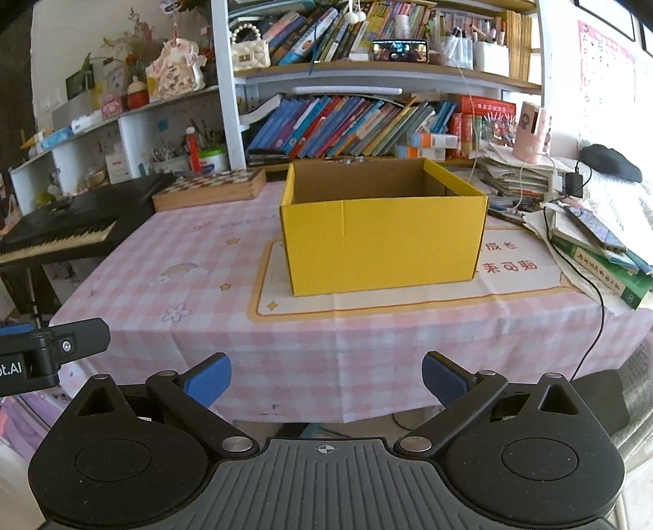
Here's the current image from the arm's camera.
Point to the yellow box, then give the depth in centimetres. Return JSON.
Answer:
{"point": [384, 240], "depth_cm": 33.0}
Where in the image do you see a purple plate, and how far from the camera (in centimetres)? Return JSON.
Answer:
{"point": null, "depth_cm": null}
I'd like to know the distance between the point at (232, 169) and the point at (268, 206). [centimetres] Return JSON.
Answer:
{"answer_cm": 25.0}
